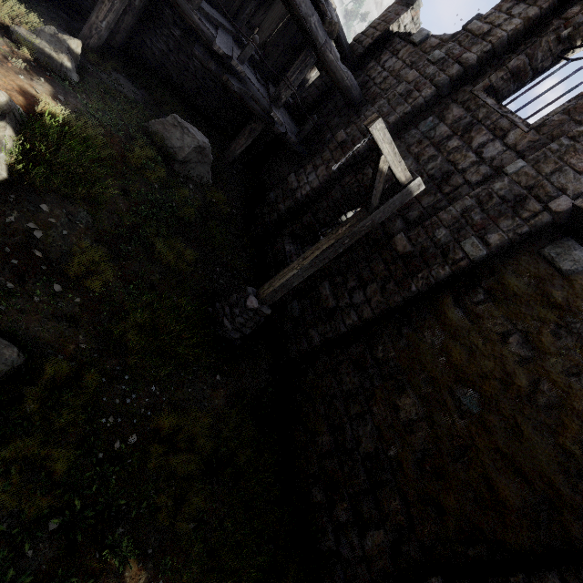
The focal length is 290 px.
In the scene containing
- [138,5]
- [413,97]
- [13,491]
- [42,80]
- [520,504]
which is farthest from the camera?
[138,5]

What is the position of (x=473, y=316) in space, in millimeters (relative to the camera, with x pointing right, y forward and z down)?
(3198, 5129, 441)

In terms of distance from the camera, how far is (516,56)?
6.66 meters

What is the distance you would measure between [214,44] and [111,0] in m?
2.33

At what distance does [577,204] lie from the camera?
446 cm

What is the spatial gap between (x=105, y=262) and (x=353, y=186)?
6364 millimetres

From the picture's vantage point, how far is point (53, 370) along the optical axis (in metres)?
3.80

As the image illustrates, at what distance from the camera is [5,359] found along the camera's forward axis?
3330mm

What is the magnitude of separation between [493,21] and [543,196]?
214 inches

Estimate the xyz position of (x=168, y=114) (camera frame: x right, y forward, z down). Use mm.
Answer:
(-3599, 8500, -5166)

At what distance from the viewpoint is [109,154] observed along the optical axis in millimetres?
5586

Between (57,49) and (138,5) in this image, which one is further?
(138,5)

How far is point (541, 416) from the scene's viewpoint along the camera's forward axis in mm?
4102

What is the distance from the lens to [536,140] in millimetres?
5637

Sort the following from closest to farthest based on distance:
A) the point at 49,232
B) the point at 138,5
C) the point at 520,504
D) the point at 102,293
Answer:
1. the point at 520,504
2. the point at 49,232
3. the point at 102,293
4. the point at 138,5

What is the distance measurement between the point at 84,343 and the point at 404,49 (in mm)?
11949

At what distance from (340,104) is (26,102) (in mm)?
9024

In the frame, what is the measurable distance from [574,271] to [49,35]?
10.5m

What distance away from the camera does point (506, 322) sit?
4.79 metres

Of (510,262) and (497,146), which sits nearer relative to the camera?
(510,262)

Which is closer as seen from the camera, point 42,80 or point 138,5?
point 42,80

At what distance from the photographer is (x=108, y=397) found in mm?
4152

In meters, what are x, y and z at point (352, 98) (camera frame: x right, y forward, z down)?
(1.99, 9.58, -6.33)
